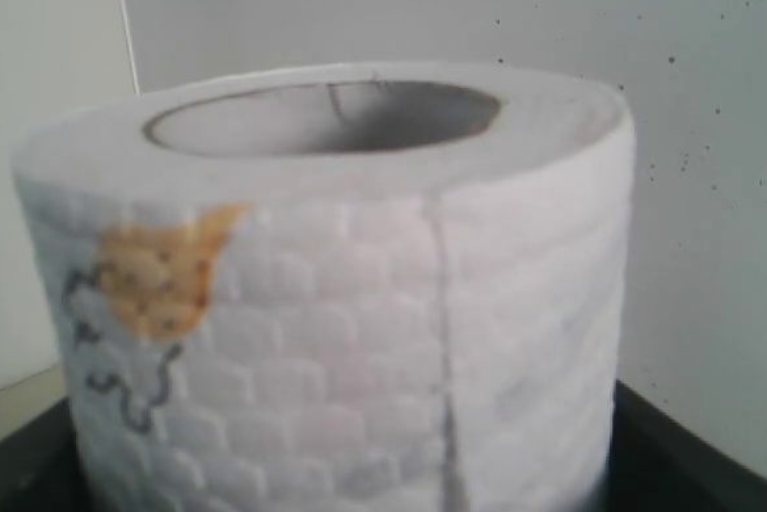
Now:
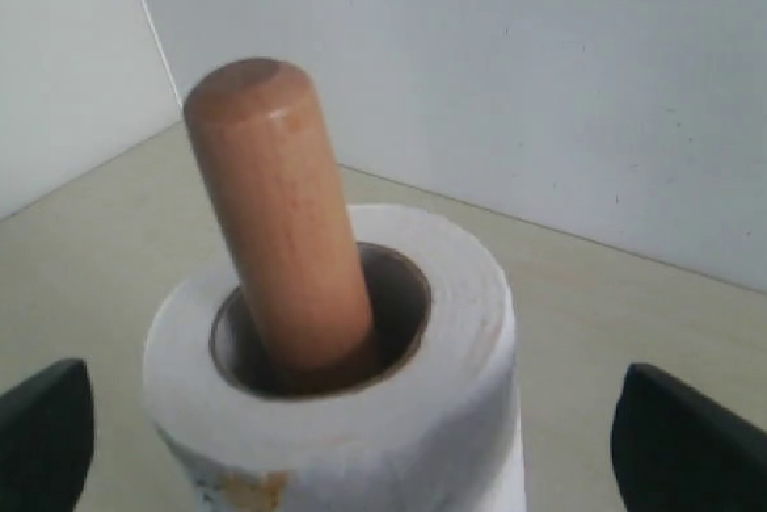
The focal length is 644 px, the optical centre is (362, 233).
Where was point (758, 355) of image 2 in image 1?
out of view
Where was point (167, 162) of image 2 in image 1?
hidden
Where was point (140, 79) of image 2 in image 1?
hidden
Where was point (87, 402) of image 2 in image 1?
on the gripper
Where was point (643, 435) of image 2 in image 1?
on the gripper
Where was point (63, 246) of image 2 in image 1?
hidden
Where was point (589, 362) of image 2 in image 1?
out of view
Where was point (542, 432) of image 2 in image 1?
out of view
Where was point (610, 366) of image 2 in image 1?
out of view
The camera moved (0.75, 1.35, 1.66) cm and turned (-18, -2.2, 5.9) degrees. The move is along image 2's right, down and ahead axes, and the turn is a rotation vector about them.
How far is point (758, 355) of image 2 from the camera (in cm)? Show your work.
In image 1: out of view, so can't triangulate
Depth ≈ 42.5 cm
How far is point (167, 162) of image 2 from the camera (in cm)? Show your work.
In image 1: hidden, so can't triangulate
Depth ≈ 80.3 cm
